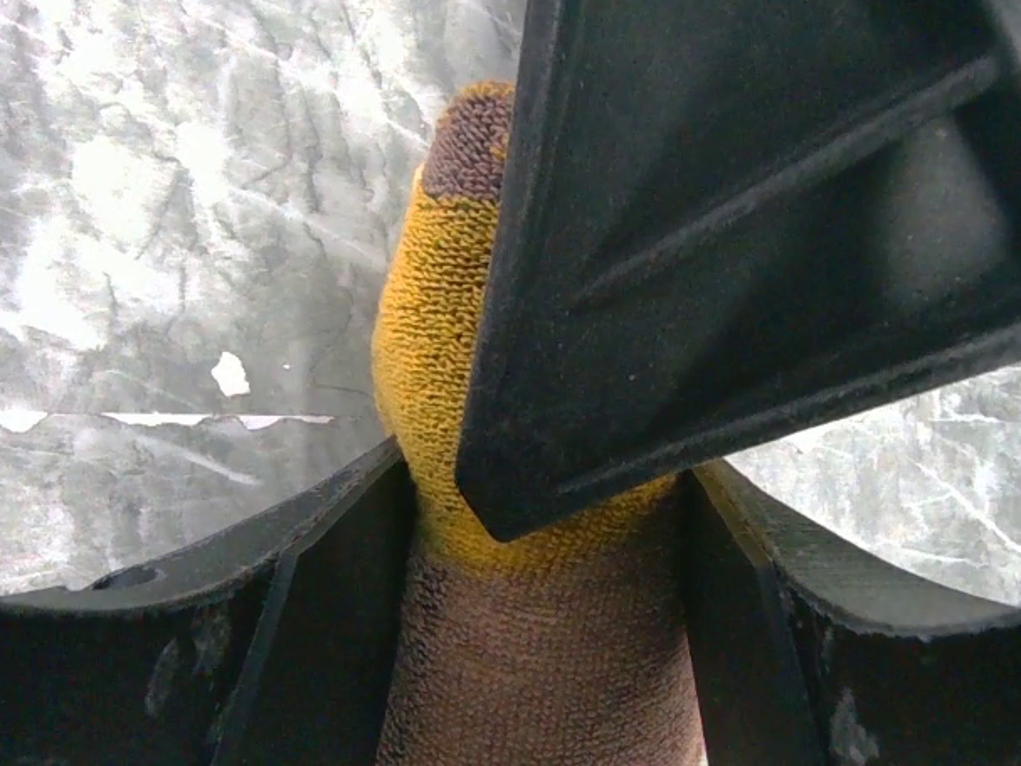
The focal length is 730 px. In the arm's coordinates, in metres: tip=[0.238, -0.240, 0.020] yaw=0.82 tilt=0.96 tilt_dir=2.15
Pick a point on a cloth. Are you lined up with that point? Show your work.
Cloth: at (540, 657)
Going straight down, the gripper lands at: (522, 444)
Gap right in the picture: about -0.011 m (measured parallel to the ground, though from here the point appears right of the landing spot)
Gap up in the picture: about -0.029 m
Picture right, in the arm's axes = (cos(yaw), sin(yaw)) = (cos(0.82), sin(0.82)) = (0.682, 0.731)
Picture up, in the arm's axes = (-sin(yaw), cos(yaw)) = (-0.731, 0.682)
Move = gap right * picture right + gap up * picture up = -0.011 * (0.682, 0.731) + (-0.029) * (-0.731, 0.682) = (0.014, -0.028) m
Goal = tip + move = (0.238, -0.240) + (0.014, -0.028) = (0.252, -0.268) m
Length of the move = sqrt(0.014^2 + (-0.028)^2) = 0.031 m
Lined up (within 0.02 m)? 0.031 >= 0.02, so no
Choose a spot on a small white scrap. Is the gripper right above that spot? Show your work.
Small white scrap: at (229, 374)
Going straight down, the gripper lands at: (522, 444)
Gap right in the picture: about -0.062 m
Gap up in the picture: about 0.016 m
Picture right, in the arm's axes = (cos(yaw), sin(yaw)) = (cos(0.82), sin(0.82)) = (0.682, 0.731)
Picture up, in the arm's axes = (-sin(yaw), cos(yaw)) = (-0.731, 0.682)
Move = gap right * picture right + gap up * picture up = -0.062 * (0.682, 0.731) + 0.016 * (-0.731, 0.682) = (-0.054, -0.034) m
Goal = tip + move = (0.238, -0.240) + (-0.054, -0.034) = (0.184, -0.274) m
Length of the move = sqrt((-0.054)^2 + (-0.034)^2) = 0.064 m
Lined up (within 0.02 m)? 0.064 >= 0.02, so no
